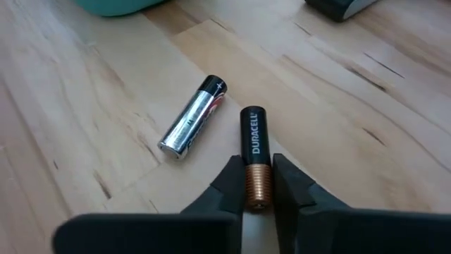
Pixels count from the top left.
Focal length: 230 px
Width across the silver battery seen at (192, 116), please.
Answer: 0.5 inches
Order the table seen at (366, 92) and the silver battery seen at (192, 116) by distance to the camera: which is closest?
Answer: the silver battery
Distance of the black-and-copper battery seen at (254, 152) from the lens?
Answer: 4.0 inches
